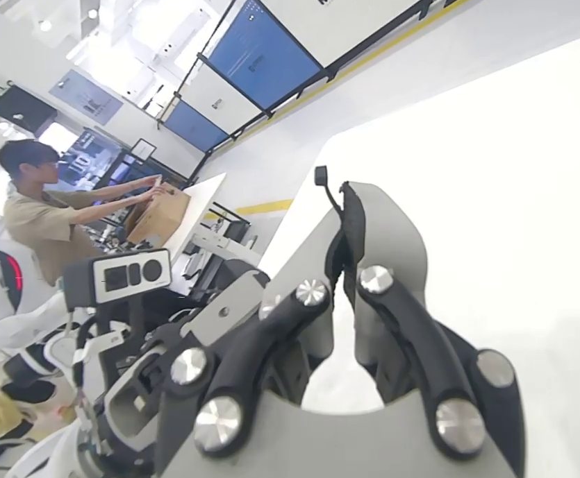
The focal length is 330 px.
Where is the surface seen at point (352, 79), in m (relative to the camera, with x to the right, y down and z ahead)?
(0.545, -1.336, 2.427)

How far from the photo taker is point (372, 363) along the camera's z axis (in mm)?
91

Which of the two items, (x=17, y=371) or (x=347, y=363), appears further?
(x=17, y=371)

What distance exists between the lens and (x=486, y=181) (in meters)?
0.312

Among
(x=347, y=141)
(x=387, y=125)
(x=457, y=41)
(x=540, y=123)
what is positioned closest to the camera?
(x=540, y=123)

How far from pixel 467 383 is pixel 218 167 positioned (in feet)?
15.444

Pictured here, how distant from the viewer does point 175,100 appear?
4650mm

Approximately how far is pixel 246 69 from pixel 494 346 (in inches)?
148.54

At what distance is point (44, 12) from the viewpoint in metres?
4.471

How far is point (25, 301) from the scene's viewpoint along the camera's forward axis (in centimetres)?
166.7

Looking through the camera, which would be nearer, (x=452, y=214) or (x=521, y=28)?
(x=452, y=214)

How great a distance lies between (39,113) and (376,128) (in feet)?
17.917

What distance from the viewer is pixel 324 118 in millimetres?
2520

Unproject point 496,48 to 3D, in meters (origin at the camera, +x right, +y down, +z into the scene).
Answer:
(1.021, -0.942, 1.290)

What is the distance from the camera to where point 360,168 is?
54.3 centimetres

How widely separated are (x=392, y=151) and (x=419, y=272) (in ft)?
1.481

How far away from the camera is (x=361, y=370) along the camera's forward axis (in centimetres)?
33.9

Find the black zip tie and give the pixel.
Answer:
(321, 177)
